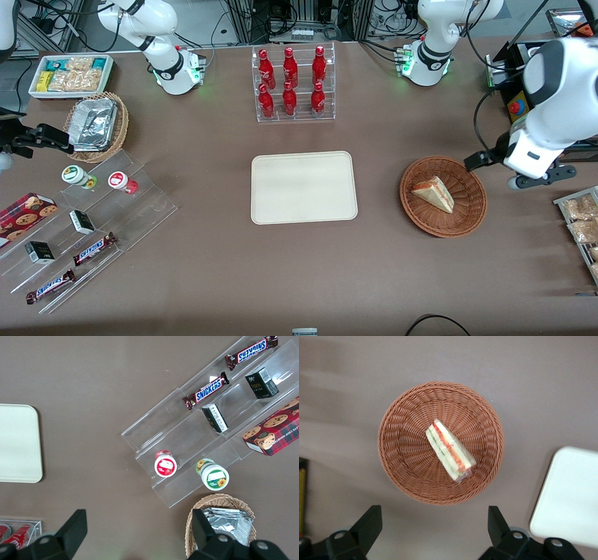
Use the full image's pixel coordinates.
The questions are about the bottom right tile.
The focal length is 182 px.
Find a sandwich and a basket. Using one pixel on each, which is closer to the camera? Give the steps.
Sandwich: at (449, 450), depth: about 37.6 cm
Basket: at (402, 476), depth: about 46.1 cm
Compare the depths: 37.6 < 46.1
Closer to the camera: sandwich
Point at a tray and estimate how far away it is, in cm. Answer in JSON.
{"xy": [572, 499], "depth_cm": 49.9}
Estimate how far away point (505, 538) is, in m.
0.10
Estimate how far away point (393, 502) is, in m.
0.52
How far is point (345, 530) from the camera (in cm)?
10.9
